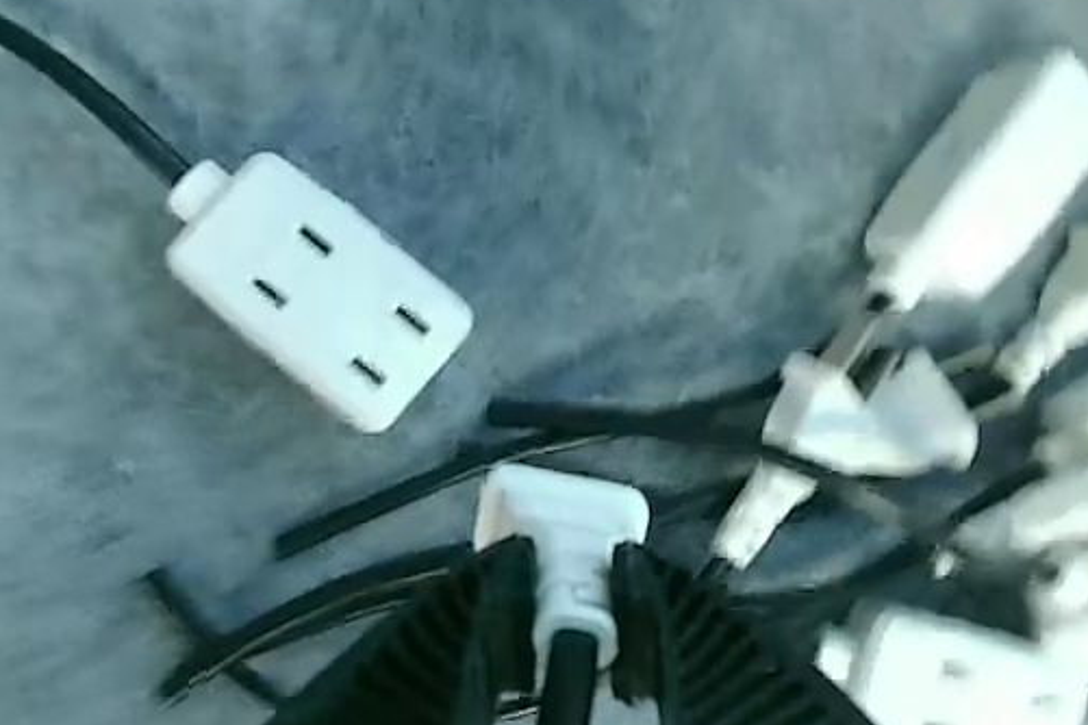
the outlet socket measured length (centimeters) = 5.6
the outlet socket grasp width (centimeters) = 2.9
distance from camera to the white plug (centimeters) = 13.7
measured depth of the outlet socket (centimeters) = 17.4
